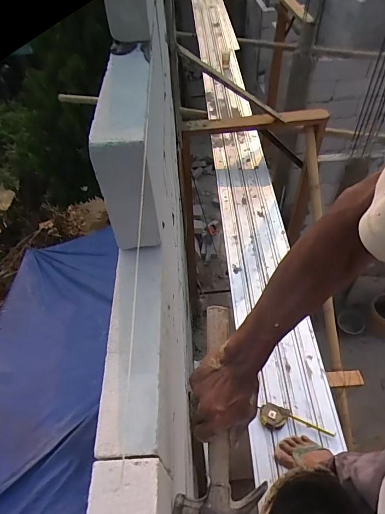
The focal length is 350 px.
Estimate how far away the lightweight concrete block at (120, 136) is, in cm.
63.6
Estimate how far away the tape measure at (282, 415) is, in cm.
124.2
